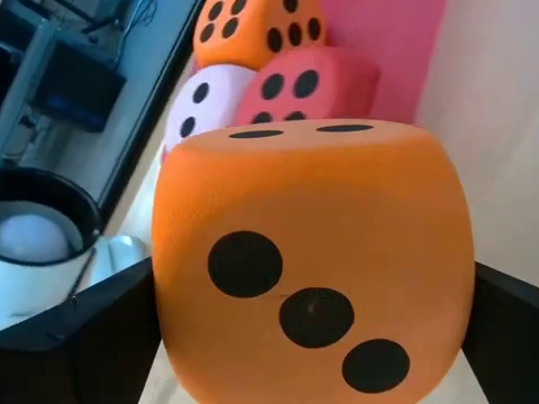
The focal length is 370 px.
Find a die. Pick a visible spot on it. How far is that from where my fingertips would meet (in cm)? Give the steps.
Where the fingertips would meet: pixel (298, 269), depth ≈ 11.0 cm
Die: pixel (312, 257), depth ≈ 7.5 cm
Ahead = object depth - fingertip depth = 7.5 - 11.0 = -3.5 cm
Right of the fingertips ≈ 0.0 cm
Down from the fingertips ≈ -0.8 cm
Distance = √(ahead² + right² + down²) = √((-3.5)² + 0.0² + (-0.8)²) = 3.6 cm
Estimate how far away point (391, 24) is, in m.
0.261
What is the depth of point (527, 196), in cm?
18.6
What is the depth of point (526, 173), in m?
0.189
